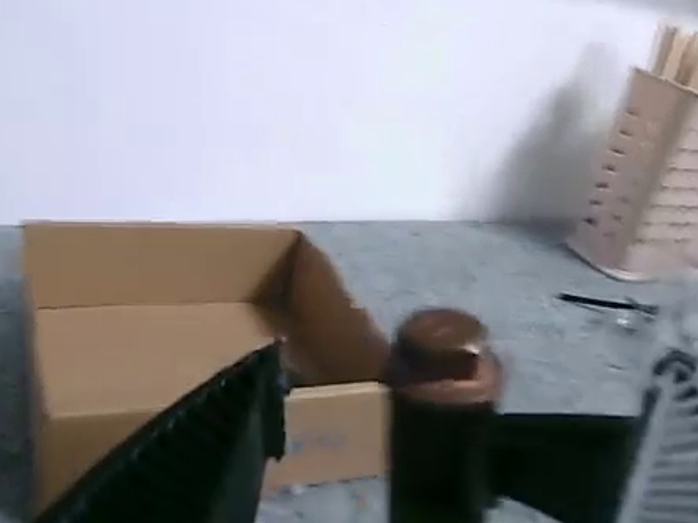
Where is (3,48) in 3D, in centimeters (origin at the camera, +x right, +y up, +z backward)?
(-19.8, 12.3, -40.3)

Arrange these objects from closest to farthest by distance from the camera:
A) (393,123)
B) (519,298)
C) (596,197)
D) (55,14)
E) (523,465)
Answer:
(523,465)
(55,14)
(519,298)
(393,123)
(596,197)

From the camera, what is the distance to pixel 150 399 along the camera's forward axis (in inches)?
12.94

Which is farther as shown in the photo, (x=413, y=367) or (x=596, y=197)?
(x=596, y=197)

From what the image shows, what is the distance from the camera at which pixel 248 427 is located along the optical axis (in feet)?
0.352

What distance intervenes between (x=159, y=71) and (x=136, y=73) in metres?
0.015

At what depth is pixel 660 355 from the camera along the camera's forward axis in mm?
467

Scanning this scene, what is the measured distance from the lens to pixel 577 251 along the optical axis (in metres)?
0.606

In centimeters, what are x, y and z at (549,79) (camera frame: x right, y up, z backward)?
(17.1, 15.5, -61.1)

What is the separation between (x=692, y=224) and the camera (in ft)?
2.001

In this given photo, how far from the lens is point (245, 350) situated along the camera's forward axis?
37.7 centimetres

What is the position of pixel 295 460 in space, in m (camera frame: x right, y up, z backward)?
(-0.022, -0.082, -0.293)

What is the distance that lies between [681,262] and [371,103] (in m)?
0.306

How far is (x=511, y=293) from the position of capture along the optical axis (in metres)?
0.503

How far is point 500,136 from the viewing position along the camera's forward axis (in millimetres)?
616

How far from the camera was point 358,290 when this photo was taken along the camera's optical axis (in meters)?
0.463

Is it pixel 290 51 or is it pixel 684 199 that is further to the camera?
pixel 684 199

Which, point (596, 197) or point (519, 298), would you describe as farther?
point (596, 197)

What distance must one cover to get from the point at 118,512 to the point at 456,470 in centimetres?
5.3

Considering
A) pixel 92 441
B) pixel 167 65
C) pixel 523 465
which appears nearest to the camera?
pixel 523 465

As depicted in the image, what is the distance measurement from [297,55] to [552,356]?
0.861 feet

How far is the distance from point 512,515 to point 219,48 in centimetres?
33.1

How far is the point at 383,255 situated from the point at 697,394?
41.9 centimetres
